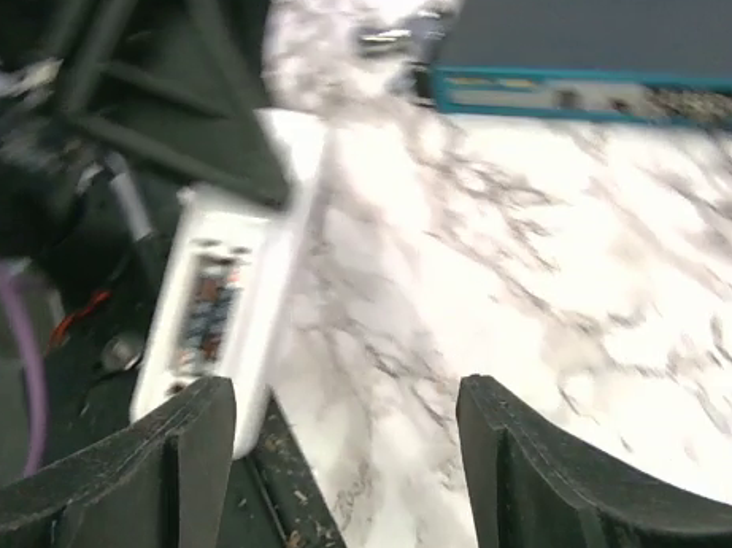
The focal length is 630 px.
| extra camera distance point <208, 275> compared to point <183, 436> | 11.7 cm |
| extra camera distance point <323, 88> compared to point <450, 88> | 7.2 cm |
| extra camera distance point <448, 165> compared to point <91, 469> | 37.7 cm |
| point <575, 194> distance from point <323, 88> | 24.0 cm |
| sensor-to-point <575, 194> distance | 42.5 cm |
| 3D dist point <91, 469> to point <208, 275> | 13.9 cm |
